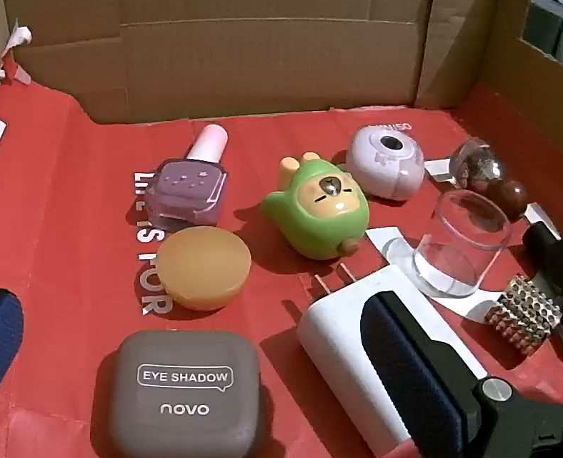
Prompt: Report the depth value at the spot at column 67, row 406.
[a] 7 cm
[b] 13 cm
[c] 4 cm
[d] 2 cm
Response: [b] 13 cm

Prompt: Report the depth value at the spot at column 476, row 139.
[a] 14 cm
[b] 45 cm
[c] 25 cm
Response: [c] 25 cm

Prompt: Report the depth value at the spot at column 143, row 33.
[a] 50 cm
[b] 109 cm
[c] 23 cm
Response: [c] 23 cm

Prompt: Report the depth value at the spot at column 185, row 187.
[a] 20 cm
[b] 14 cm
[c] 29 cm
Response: [a] 20 cm

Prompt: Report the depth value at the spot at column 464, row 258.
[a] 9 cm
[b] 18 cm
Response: [b] 18 cm

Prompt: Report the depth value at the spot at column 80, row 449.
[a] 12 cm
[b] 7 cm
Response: [a] 12 cm

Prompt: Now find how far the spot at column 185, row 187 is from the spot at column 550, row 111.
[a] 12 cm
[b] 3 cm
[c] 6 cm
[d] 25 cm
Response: [d] 25 cm

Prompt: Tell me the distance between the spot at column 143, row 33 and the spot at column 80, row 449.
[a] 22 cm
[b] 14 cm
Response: [a] 22 cm

